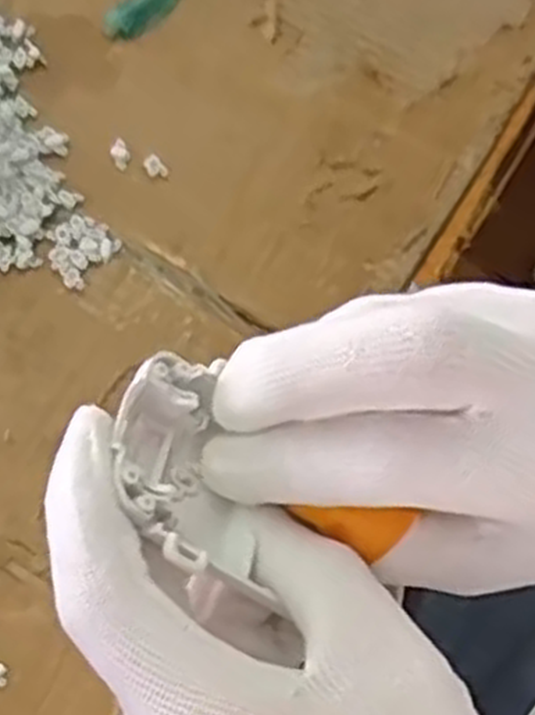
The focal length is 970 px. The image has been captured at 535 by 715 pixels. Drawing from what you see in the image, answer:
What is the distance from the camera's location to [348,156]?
0.462 meters

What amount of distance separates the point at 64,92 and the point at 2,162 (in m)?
0.051

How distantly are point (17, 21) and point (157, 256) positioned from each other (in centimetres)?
13.2

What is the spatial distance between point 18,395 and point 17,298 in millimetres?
44

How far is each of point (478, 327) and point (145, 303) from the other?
0.224 meters

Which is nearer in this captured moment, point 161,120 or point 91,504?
point 91,504

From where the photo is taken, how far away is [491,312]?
0.241m

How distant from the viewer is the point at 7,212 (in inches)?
16.65

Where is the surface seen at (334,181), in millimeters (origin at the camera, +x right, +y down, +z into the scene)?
(27, -75, 457)

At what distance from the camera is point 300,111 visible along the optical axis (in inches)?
18.42

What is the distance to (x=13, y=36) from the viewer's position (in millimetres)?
464

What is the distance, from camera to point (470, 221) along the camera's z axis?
46.4 centimetres

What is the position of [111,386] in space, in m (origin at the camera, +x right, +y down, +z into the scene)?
(-0.065, 0.012, 0.403)

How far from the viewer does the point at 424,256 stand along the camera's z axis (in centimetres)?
44.9

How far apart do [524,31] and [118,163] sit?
0.656 ft

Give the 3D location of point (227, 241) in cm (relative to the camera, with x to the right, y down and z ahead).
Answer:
(-1.9, -4.8, 43.8)

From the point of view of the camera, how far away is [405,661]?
0.215m

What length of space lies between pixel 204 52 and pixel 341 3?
0.237 ft

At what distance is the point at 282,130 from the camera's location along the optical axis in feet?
1.515
